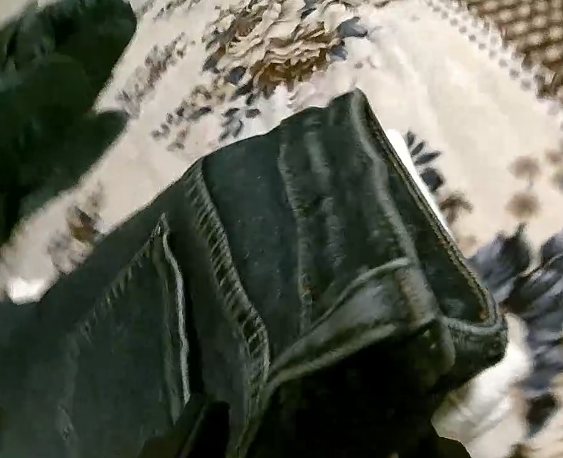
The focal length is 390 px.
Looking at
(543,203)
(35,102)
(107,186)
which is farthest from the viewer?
(35,102)

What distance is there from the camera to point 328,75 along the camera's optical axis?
359 mm

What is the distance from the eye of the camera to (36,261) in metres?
0.565

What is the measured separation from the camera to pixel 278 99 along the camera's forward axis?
1.264 ft

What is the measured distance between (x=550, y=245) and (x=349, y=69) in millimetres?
241

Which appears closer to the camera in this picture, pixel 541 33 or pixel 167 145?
pixel 541 33

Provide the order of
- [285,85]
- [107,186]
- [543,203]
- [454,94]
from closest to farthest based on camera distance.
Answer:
[543,203] → [454,94] → [285,85] → [107,186]

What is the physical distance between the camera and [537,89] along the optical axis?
0.774ft

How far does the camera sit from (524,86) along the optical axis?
0.243 meters

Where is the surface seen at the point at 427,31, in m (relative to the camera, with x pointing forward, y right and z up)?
(0.319, 0.131, 0.193)

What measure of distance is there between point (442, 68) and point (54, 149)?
2.358 feet

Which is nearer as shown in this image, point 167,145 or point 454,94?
point 454,94

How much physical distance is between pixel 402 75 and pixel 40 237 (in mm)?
605

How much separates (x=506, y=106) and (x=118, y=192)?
446 mm

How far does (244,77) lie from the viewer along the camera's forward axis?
1.436ft

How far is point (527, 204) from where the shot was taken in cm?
21.2

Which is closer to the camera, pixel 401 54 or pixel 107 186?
pixel 401 54

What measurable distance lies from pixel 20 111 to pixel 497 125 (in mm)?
813

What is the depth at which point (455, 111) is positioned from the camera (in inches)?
10.60

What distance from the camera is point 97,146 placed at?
0.593 m

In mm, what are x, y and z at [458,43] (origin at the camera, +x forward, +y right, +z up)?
(294, 150, 172)

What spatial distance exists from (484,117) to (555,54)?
9.7 centimetres

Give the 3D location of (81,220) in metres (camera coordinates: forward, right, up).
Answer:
(0.517, -0.289, 0.024)
